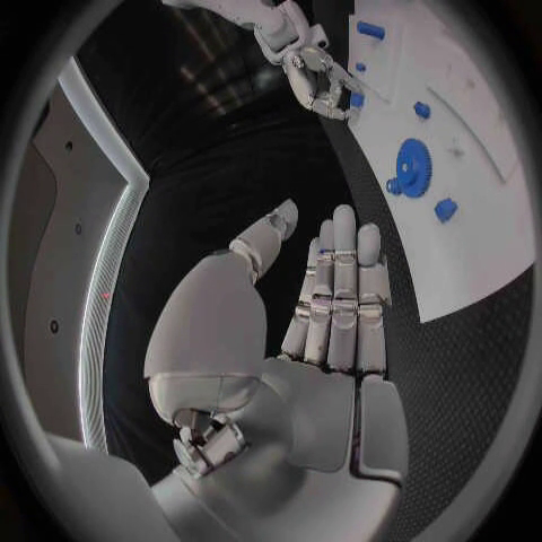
1. how far is the point at column 378, row 163 from the point at column 145, row 200 in real life
[meters]
2.07 m
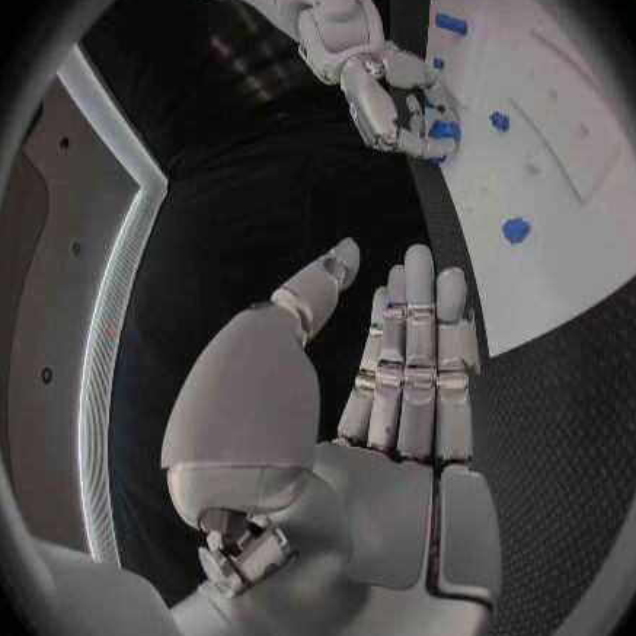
2. how far is the point at column 227, row 134 from the point at column 175, row 217 in real life
[meters]
0.67 m
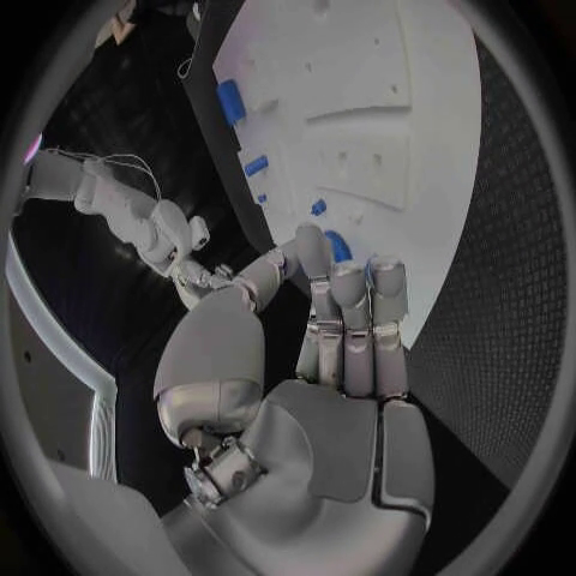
3. how far is the point at column 369, row 233 from the point at column 383, row 121 in real life
[meters]
0.09 m
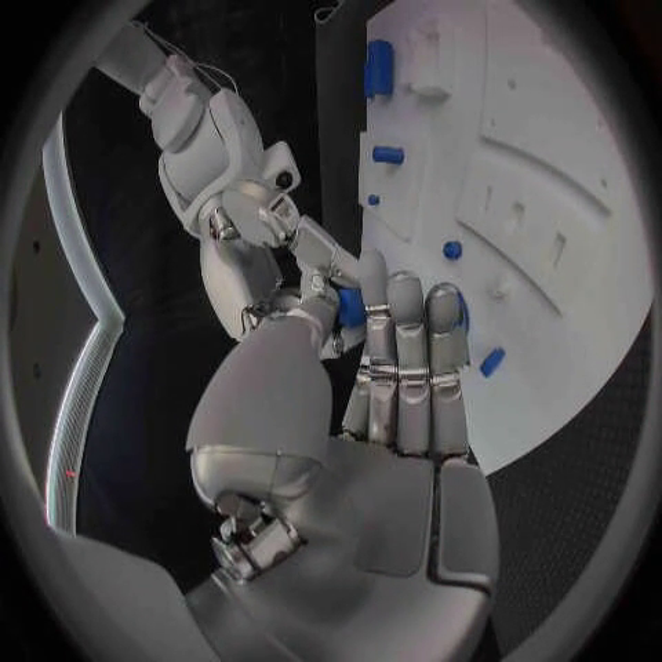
4. how far is the point at column 457, row 224 from the point at column 488, row 264 in real life
[meters]
0.04 m
